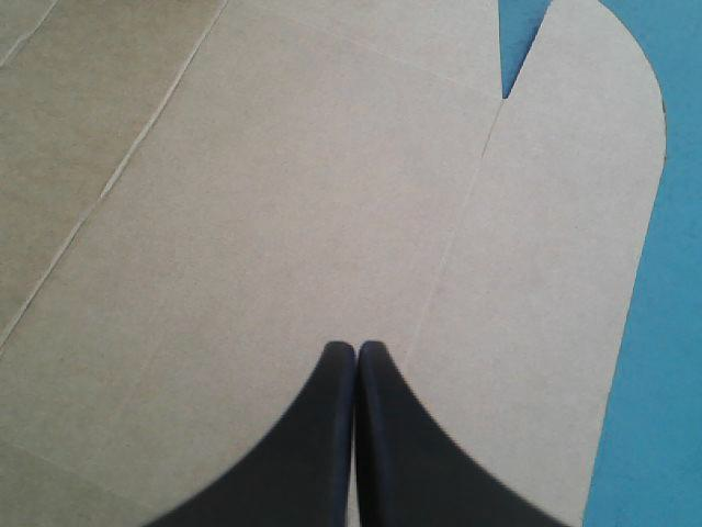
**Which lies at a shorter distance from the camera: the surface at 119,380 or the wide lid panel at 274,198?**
the surface at 119,380

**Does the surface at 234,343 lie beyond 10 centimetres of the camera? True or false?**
true

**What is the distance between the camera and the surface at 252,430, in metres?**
0.258 metres

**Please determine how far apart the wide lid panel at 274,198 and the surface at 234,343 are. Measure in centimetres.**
8.2 centimetres

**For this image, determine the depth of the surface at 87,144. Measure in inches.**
12.0 inches

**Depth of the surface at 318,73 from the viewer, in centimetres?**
33.2 centimetres

